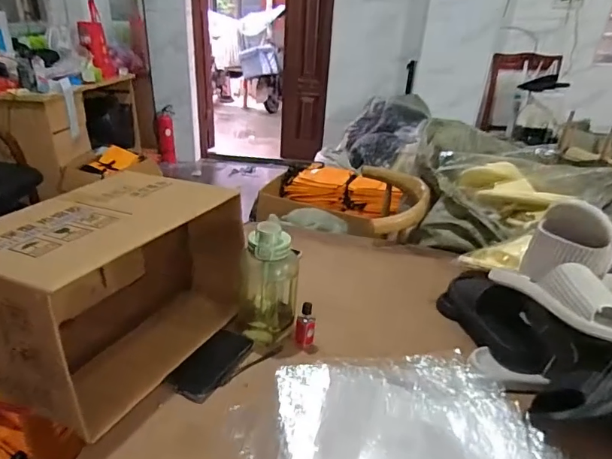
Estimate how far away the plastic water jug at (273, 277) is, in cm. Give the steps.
Opposite edges: (271, 218), (265, 353)
Physical size ≈ 23.6 cm
Size in pixels = sqrt((271 - 265)^2 + (353 - 218)^2) = 135 px
Focal length ≈ 450 px
Distance = focal length * physical size / size in pixels = 450 * 23.6 / 135 = 78.7 cm
